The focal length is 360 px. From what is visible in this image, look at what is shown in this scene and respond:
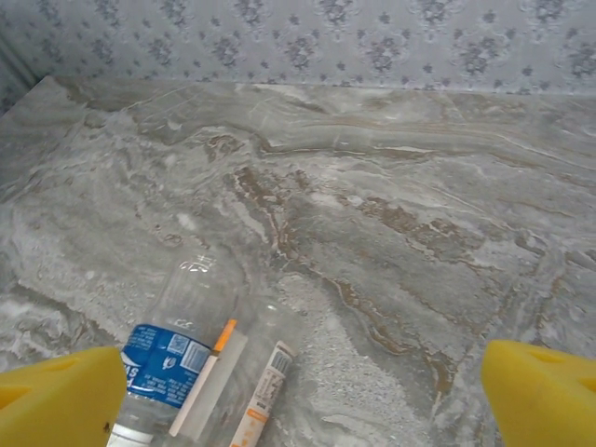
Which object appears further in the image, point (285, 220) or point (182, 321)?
point (285, 220)

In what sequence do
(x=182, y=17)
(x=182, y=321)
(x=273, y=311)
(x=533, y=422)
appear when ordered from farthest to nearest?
(x=182, y=17), (x=273, y=311), (x=182, y=321), (x=533, y=422)

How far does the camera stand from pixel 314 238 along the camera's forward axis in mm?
366

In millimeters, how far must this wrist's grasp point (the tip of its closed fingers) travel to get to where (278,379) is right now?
184

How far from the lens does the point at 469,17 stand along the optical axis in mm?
409

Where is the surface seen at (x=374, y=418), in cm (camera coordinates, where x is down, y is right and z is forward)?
(14.4, 5.6, 26.7)

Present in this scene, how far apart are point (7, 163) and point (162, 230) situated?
312 mm

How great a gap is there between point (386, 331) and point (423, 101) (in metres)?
0.302

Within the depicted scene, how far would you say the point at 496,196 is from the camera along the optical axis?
361 mm

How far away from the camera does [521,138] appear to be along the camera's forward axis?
0.399 m

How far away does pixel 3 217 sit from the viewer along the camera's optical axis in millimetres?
459

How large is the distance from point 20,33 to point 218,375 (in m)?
0.707

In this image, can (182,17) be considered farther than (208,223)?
Yes

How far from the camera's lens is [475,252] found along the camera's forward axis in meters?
0.330

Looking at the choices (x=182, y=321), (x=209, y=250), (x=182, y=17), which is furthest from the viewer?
(x=182, y=17)

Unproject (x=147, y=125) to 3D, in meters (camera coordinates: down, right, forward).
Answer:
(-0.142, -0.219, 0.522)

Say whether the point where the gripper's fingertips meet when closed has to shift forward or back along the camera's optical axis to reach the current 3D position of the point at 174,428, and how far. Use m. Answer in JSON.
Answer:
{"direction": "forward", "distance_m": 0.147}

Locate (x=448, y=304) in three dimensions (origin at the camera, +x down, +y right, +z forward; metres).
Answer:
(0.068, 0.126, 0.307)

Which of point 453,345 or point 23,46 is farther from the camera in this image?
point 23,46

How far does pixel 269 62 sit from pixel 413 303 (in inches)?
15.86

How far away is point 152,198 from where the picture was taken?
1.428 ft

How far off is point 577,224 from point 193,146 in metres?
0.434

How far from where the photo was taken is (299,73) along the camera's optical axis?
0.532 metres

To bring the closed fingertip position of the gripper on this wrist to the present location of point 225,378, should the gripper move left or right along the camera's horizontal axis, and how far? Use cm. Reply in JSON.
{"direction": "left", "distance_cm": 5.8}

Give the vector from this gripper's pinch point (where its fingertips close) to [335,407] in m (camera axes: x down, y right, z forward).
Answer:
(0.104, 0.027, 0.182)

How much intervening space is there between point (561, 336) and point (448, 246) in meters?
0.109

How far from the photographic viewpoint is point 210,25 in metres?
0.509
